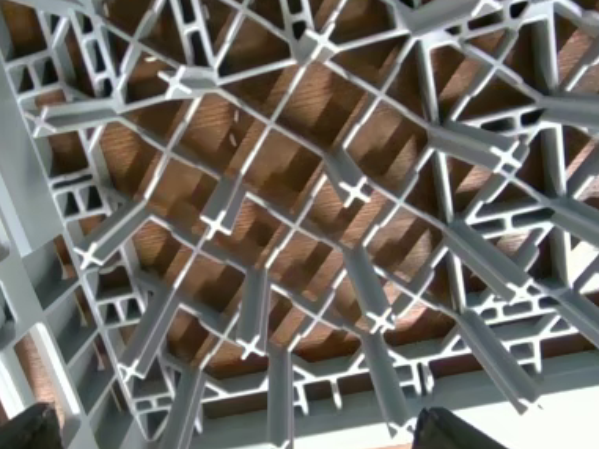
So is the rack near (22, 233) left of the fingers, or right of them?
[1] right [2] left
[2] left
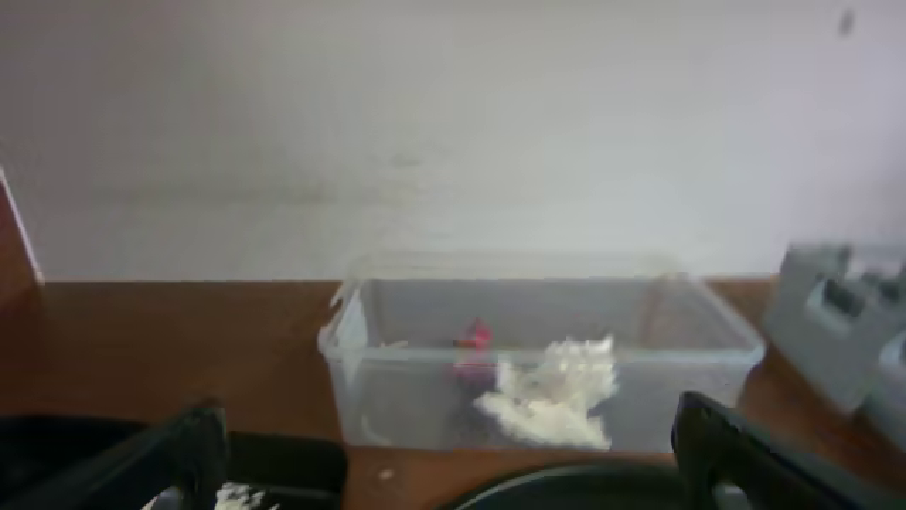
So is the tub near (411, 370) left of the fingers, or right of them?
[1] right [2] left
[2] left
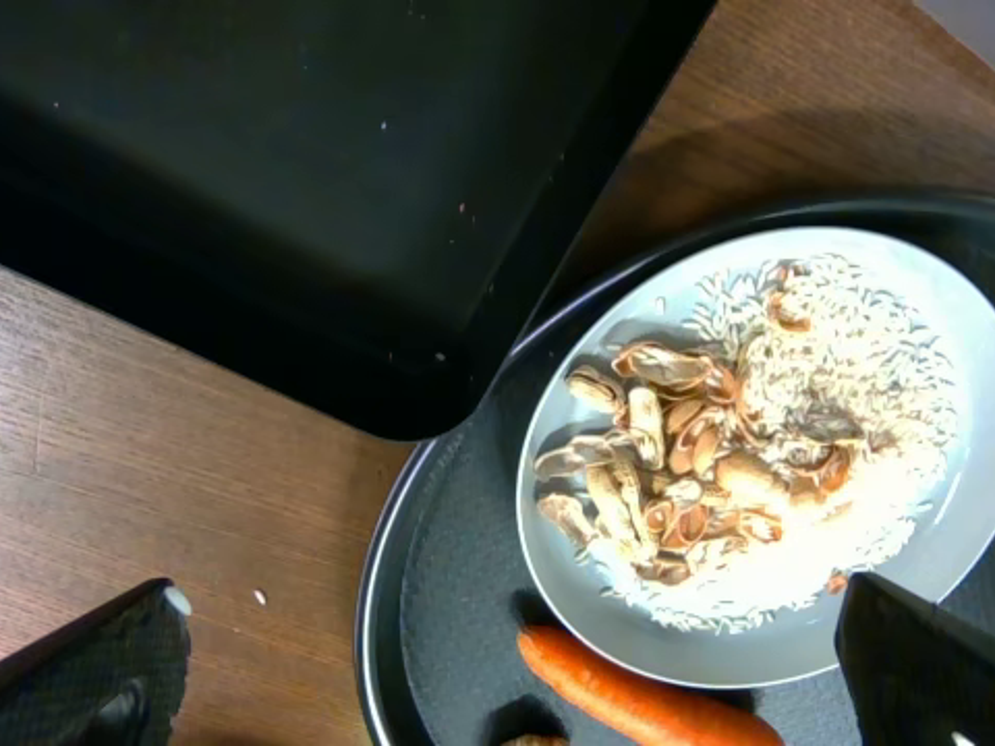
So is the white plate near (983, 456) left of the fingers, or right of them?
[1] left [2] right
[2] right
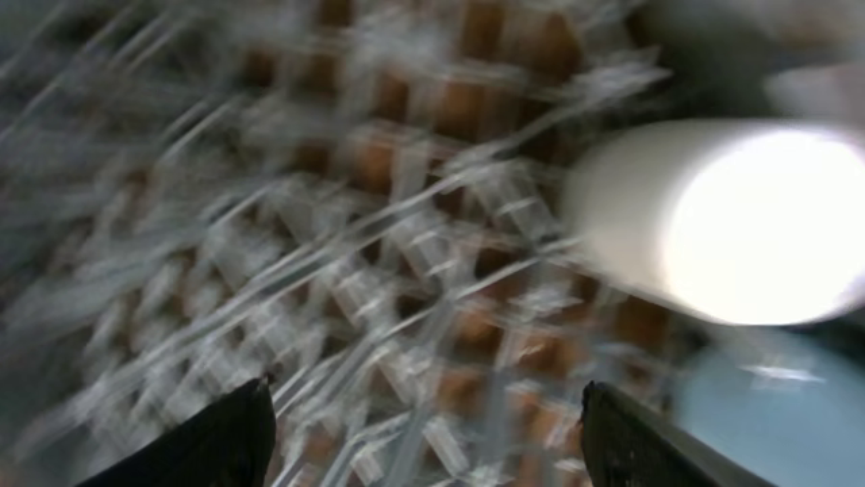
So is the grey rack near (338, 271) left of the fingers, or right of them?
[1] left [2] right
[1] left
